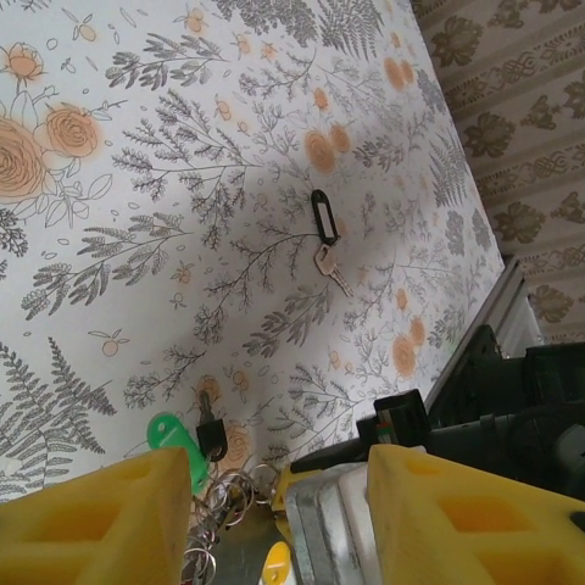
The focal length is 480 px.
Horizontally speaking, is the dark oval clip right of the tool tip? Write 1 for yes and 0 for no. Answer: 1
How far back from the lens is the dark oval clip in mm? Answer: approx. 393 mm
